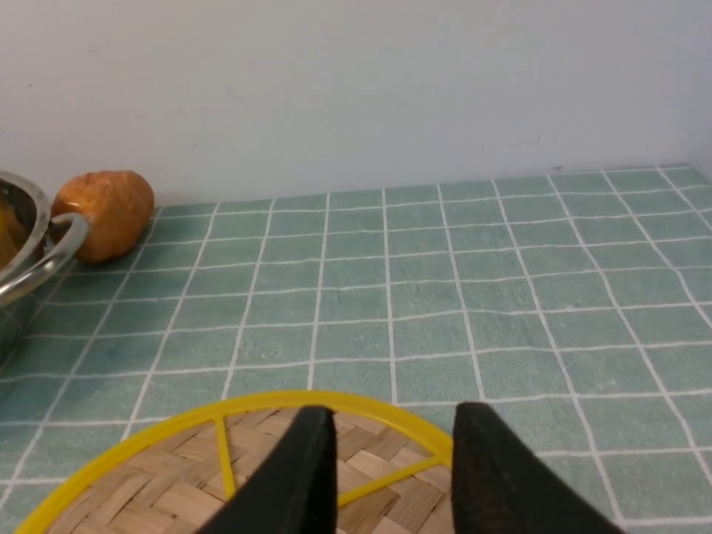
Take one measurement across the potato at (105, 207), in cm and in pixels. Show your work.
Actual span ≈ 5.8 cm
Opposite edges: (86, 174), (129, 250)
Span in the image = √((129 − 86)² + (250 − 174)²) = 87 px
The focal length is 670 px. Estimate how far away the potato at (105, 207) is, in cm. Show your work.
Depth = focal length × actual span ÷ span in the image = 670 × 5.8 ÷ 87 = 44.7 cm
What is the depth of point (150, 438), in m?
0.312
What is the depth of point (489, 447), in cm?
8.6
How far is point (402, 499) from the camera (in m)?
0.266
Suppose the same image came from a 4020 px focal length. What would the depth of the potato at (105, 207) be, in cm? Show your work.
Depth = focal length × actual span ÷ span in the image = 4020 × 5.8 ÷ 87 = 268.0 cm
